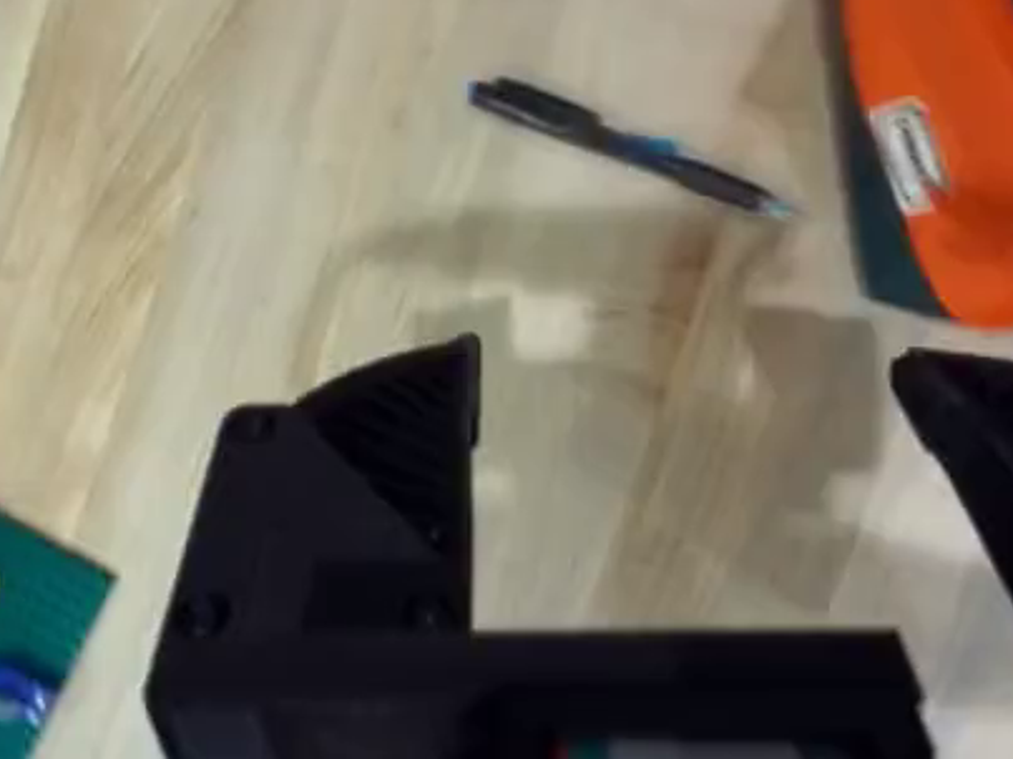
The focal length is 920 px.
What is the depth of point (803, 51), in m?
0.38
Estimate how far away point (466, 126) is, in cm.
39.5
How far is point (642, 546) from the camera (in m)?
0.39
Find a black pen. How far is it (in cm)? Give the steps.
Pixel: (506, 96)
Endpoints: (474, 85), (795, 209)
Apparent span = sqrt((795 - 474)^2 + (209 - 85)^2) = 344 px
True span: about 14.3 cm
Depth = focal length * true span / apparent span = 920 * 14.3 / 344 = 38.2 cm
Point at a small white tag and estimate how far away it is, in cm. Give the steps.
Pixel: (908, 152)
Endpoints: (893, 101), (927, 209)
Apparent span = sqrt((927 - 893)^2 + (209 - 101)^2) = 113 px
True span: about 4.1 cm
Depth = focal length * true span / apparent span = 920 * 4.1 / 113 = 33.4 cm
